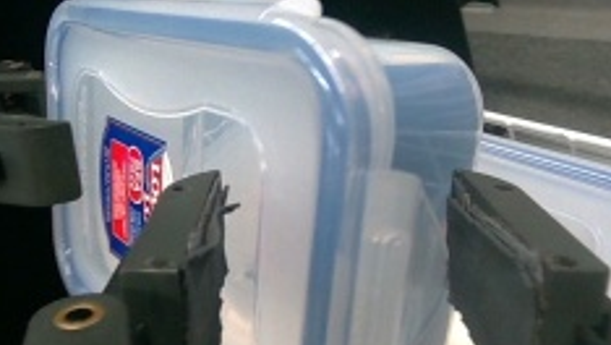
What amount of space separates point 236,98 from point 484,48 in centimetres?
171.8

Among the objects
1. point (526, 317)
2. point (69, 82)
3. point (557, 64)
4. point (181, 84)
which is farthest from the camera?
point (557, 64)

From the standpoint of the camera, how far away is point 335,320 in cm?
8.8

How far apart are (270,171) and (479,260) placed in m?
0.036

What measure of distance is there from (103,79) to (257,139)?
3.56 inches

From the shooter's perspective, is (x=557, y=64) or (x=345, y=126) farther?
(x=557, y=64)

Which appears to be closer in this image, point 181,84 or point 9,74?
point 181,84

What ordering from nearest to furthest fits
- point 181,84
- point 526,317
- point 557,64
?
1. point 526,317
2. point 181,84
3. point 557,64

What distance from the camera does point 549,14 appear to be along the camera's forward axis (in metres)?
1.689

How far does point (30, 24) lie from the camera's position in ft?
3.547

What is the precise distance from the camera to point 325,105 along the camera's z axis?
0.081 metres

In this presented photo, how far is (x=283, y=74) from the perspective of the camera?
0.288 feet

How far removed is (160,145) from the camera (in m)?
0.142

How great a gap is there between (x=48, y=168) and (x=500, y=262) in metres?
0.127

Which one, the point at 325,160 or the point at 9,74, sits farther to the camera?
the point at 9,74

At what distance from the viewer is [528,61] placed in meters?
1.579

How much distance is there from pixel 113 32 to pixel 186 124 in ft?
0.157

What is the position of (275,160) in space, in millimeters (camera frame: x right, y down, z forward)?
(-5, -2, 92)

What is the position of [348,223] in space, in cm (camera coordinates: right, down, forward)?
(0.6, 0.7, 8.3)

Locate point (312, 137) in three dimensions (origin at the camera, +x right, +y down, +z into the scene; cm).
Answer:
(0.1, -0.5, 8.3)

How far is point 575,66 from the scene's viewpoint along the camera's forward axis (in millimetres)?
1491

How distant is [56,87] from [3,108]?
3.2 centimetres

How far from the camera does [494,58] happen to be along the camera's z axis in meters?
1.644
